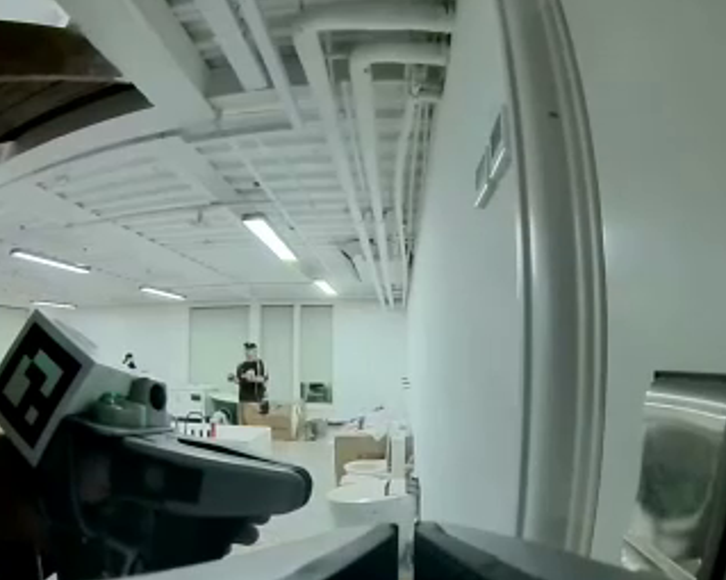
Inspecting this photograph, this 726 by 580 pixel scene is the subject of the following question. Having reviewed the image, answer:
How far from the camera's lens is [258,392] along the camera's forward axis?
171.55 inches

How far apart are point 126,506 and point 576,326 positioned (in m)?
0.343

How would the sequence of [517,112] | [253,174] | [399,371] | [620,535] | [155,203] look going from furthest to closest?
[399,371]
[155,203]
[253,174]
[517,112]
[620,535]

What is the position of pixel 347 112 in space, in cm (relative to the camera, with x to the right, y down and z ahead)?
(-9.2, -88.6, 170.3)

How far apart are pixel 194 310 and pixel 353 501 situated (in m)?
3.726

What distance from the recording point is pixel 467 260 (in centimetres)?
79.6

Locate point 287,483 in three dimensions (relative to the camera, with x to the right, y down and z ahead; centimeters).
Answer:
(-4.3, 10.1, 16.6)

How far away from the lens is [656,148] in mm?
176

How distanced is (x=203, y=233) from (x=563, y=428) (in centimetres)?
417.8

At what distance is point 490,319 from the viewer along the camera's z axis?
55.9cm

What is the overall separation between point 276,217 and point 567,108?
11.307 ft

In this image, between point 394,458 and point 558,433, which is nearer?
point 558,433

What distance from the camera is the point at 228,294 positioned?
15.476 feet

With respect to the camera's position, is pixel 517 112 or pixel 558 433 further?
pixel 517 112

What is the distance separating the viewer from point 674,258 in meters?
0.159

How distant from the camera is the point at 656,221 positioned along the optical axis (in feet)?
0.580

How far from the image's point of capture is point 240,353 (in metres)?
4.586

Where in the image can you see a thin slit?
(403,540)
